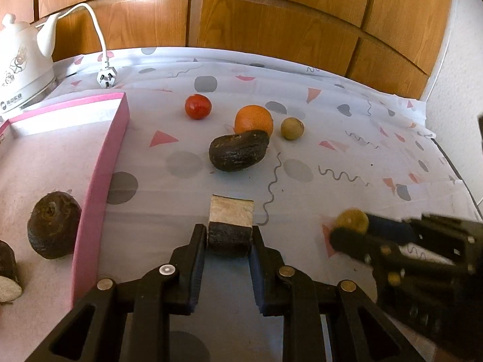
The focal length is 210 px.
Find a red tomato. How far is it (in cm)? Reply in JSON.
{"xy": [198, 106], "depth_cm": 20.3}
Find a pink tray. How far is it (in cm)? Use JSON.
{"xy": [100, 191], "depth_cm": 11.3}
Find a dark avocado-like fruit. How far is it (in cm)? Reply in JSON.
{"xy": [239, 151], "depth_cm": 14.7}
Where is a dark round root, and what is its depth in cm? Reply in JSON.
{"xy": [53, 225], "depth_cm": 8.3}
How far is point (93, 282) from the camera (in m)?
0.082
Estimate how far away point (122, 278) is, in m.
0.095
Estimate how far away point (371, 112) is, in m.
0.300
